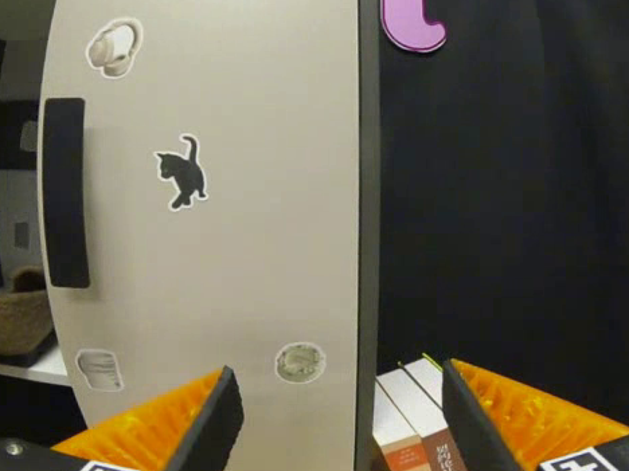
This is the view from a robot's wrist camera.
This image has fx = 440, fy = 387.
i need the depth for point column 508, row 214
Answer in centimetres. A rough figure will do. 93 cm.
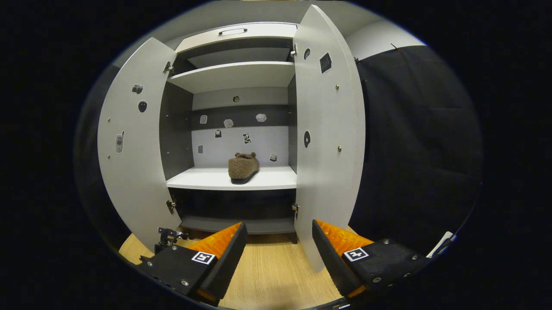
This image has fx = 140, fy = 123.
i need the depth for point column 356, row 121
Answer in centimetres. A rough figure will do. 14 cm.
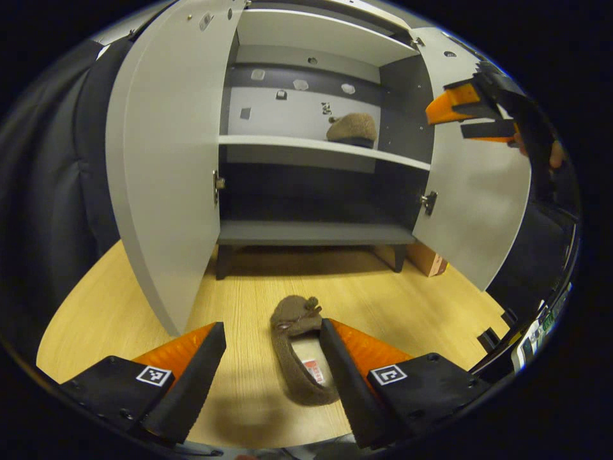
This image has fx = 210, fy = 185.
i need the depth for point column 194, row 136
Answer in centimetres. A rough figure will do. 18 cm.
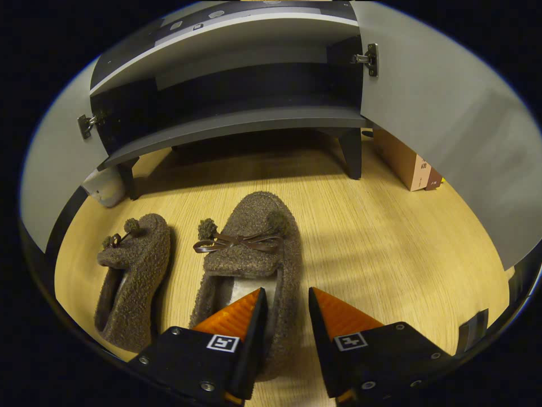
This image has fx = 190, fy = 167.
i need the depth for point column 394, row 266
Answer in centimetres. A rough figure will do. 16 cm.
